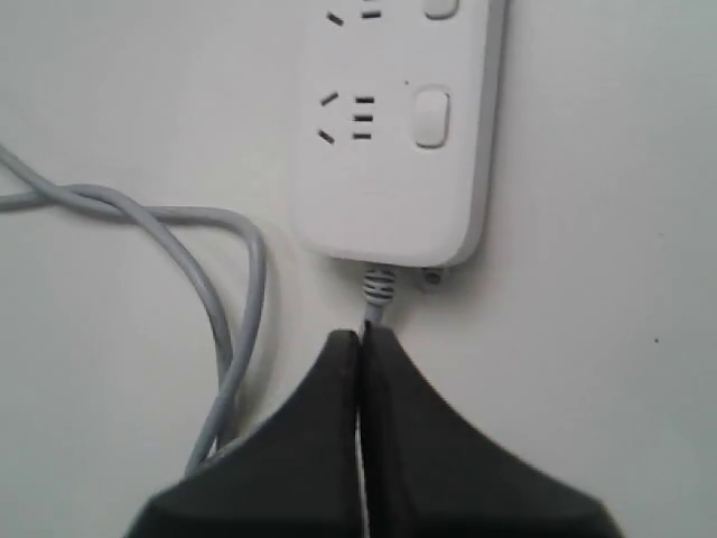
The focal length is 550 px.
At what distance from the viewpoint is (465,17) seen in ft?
0.586

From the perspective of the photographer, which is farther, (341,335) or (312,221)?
(312,221)

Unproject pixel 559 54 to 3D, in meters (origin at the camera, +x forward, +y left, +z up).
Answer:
(0.194, -0.071, 0.066)

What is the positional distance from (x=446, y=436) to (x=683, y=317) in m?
0.138

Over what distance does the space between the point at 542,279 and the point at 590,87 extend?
6.8 centimetres

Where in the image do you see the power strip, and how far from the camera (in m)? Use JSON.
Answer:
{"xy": [391, 167], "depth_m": 0.187}

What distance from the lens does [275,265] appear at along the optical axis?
0.241m

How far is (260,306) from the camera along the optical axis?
22.9 cm

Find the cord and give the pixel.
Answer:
[255, 291]

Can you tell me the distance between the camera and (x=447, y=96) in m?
0.180

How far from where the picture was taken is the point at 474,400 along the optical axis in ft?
0.669

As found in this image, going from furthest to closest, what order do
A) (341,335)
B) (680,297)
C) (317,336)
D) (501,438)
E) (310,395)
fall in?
(317,336)
(501,438)
(680,297)
(341,335)
(310,395)

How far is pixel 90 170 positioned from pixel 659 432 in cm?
27.8

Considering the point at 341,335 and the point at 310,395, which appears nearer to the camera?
the point at 310,395

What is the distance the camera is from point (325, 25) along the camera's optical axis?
0.651ft

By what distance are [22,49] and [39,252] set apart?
4.53 inches

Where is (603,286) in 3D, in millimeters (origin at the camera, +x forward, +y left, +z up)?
(187, -83, -14)

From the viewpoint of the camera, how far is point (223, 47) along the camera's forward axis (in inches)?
10.04

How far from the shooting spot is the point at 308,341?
0.766 ft
